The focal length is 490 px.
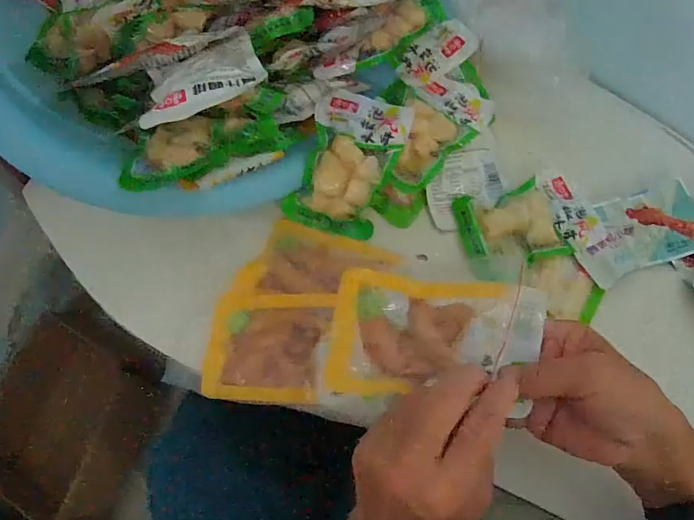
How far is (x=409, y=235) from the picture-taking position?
1.341 feet

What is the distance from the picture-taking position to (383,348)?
0.303 m

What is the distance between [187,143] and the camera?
0.312 metres

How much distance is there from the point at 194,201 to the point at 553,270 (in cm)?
30.3

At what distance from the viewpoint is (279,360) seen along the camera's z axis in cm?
33.6

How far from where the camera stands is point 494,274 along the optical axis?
1.254 ft

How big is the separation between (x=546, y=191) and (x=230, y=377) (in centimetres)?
30.9

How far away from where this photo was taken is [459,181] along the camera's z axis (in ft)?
1.364

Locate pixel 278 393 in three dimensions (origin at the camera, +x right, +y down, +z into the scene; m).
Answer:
(-0.049, 0.093, 0.330)

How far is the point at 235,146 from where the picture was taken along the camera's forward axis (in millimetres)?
339

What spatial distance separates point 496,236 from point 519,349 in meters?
0.120

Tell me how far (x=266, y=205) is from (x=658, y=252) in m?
0.356

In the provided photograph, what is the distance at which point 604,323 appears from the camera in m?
0.361

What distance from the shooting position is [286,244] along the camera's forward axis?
38.8 centimetres

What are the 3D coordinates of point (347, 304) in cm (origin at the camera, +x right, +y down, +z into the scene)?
(0.1, 3.0, 32.4)

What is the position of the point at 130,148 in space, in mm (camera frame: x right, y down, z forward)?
(-150, -81, 311)
